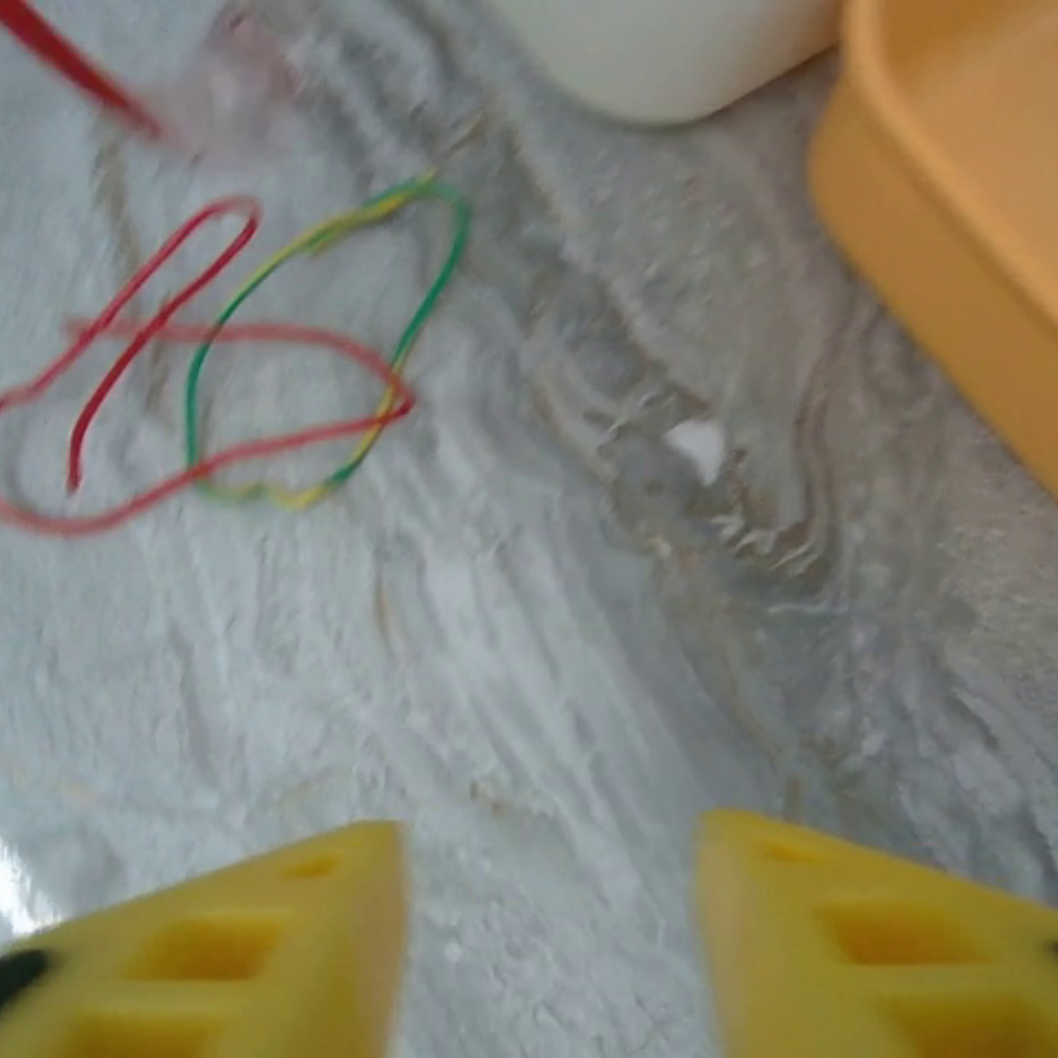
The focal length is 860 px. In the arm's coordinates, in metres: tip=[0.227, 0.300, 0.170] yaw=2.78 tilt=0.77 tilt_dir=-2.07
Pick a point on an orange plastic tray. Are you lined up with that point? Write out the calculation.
Orange plastic tray: at (1030, 159)
Where the gripper would land, going straight down: (478, 832)
Gap right in the image ≈ 0.202 m
Gap up in the image ≈ 0.231 m
Image right, in the arm's axes = (cos(yaw), sin(yaw)) = (cos(2.78), sin(2.78)) = (-0.935, 0.354)
Image up, in the arm's axes = (-sin(yaw), cos(yaw)) = (-0.354, -0.935)
Move = gap right * image right + gap up * image up = 0.202 * (-0.935, 0.354) + 0.231 * (-0.354, -0.935) = (-0.271, -0.144) m
Goal = tip + move = (0.227, 0.300) + (-0.271, -0.144) = (-0.044, 0.156) m
Length of the move = sqrt((-0.271)^2 + (-0.144)^2) = 0.307 m
Lined up (within 0.02 m)? 0.307 >= 0.02, so no
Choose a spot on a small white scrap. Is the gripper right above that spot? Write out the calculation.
Small white scrap: at (697, 439)
Where the gripper would land, going straight down: (478, 832)
Gap right in the image ≈ 0.069 m
Gap up in the image ≈ 0.117 m
Image right, in the arm's axes = (cos(yaw), sin(yaw)) = (cos(2.78), sin(2.78)) = (-0.935, 0.354)
Image up, in the arm's axes = (-sin(yaw), cos(yaw)) = (-0.354, -0.935)
Move = gap right * image right + gap up * image up = 0.069 * (-0.935, 0.354) + 0.117 * (-0.354, -0.935) = (-0.106, -0.085) m
Goal = tip + move = (0.227, 0.300) + (-0.106, -0.085) = (0.121, 0.215) m
Length of the move = sqrt((-0.106)^2 + (-0.085)^2) = 0.136 m
Lined up (within 0.02 m)? 0.136 >= 0.02, so no
